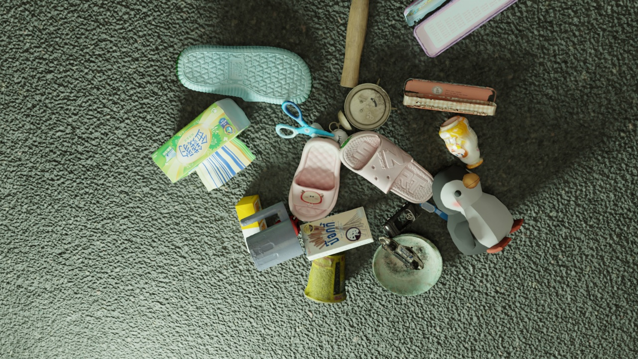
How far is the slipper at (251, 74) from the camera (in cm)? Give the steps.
Edge pixels: (176, 68), (311, 78)
Real span parallel to the image plane ≈ 27.7 cm
Span in the image = √((311 − 176)² + (78 − 68)²) = 135 px
Focal length ≈ 460 px
Distance = focal length × real span ÷ span in the image = 460 × 27.7 ÷ 135 = 94.4 cm
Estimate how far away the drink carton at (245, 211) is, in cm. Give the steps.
Edge pixels: (257, 194), (245, 246)
Real span parallel to the image plane ≈ 12.1 cm
Span in the image = √((257 − 245)² + (246 − 194)²) = 53 px
Distance = focal length × real span ÷ span in the image = 460 × 12.1 ÷ 53 = 105.0 cm
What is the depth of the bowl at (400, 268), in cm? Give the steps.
Edge pixels: (372, 264), (442, 264)
Real span parallel to the image plane ≈ 16.0 cm
Span in the image = 442 − 372 = 70 px
Distance = focal length × real span ÷ span in the image = 460 × 16.0 ÷ 70 = 105.1 cm
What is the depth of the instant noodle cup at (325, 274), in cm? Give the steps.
Edge pixels: (329, 255), (329, 303)
Real span parallel to the image plane ≈ 10.9 cm
Span in the image = 303 − 255 = 48 px
Distance = focal length × real span ÷ span in the image = 460 × 10.9 ÷ 48 = 104.5 cm
